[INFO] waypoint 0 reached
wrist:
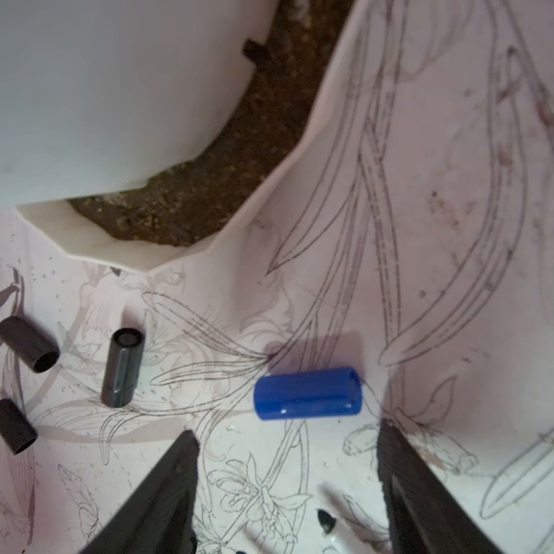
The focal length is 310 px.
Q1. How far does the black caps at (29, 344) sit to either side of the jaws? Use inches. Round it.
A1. Left: 5 inches

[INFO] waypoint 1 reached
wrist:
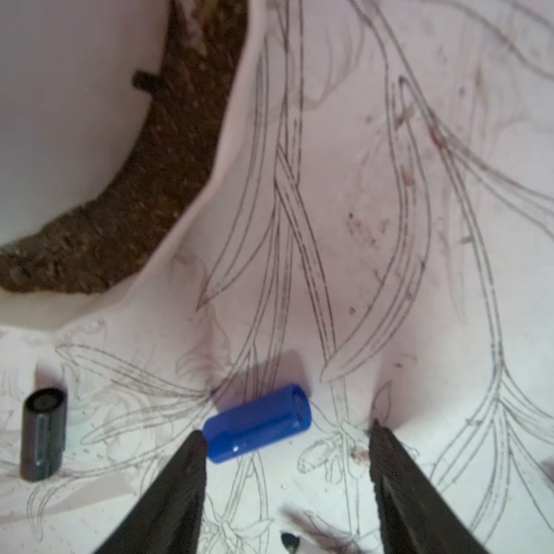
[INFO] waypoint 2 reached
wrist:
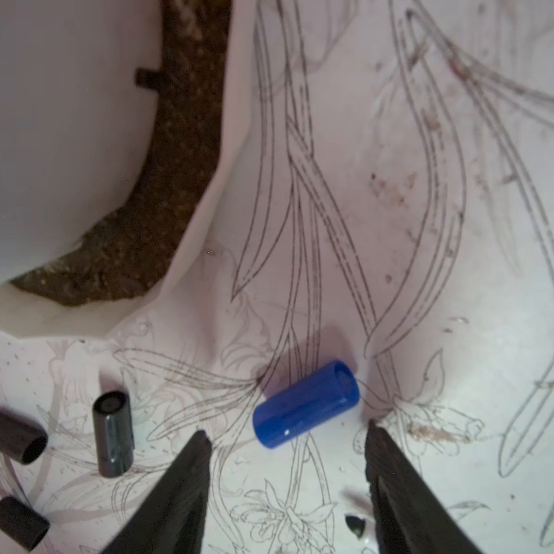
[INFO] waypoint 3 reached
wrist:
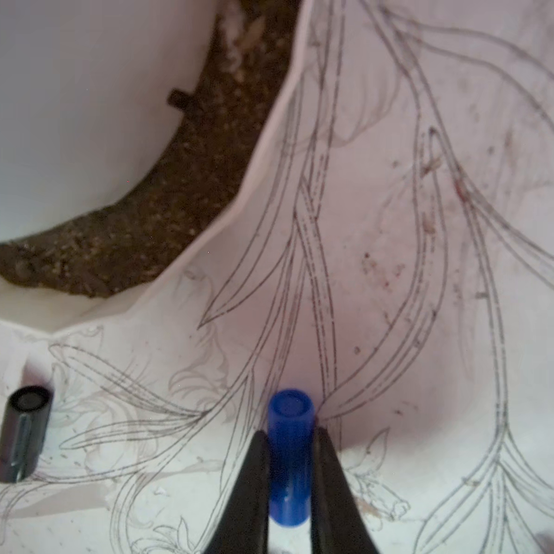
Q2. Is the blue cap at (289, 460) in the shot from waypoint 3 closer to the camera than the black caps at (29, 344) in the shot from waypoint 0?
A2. Yes

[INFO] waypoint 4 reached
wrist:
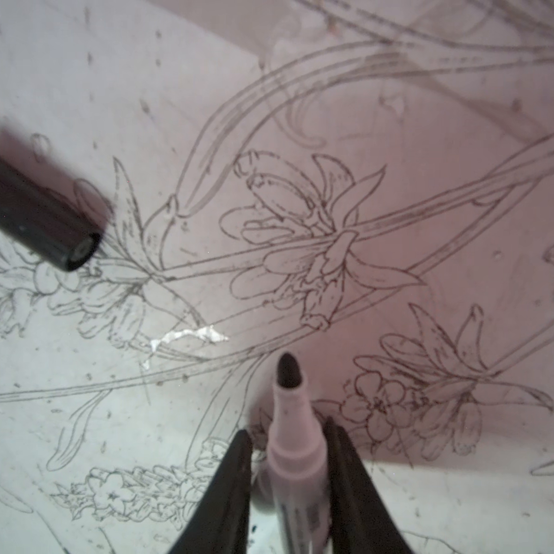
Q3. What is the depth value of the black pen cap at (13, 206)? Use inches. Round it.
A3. 3 inches

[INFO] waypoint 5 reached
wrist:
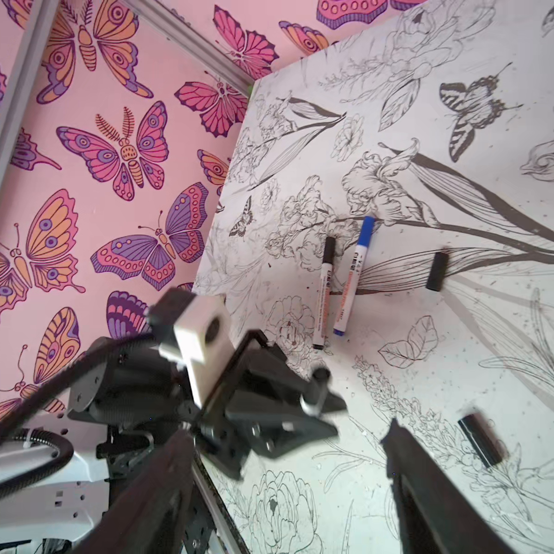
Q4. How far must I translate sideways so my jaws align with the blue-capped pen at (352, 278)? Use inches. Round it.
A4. Right: 3 inches

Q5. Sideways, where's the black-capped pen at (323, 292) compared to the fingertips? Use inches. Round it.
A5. Right: 2 inches

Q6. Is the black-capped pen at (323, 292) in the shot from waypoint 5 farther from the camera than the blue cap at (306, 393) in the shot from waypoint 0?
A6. Yes

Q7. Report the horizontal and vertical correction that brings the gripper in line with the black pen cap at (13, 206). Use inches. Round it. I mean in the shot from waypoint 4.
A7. Left: 2 inches, up: 3 inches

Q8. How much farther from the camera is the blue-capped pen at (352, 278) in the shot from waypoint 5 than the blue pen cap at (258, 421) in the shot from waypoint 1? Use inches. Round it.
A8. 11 inches

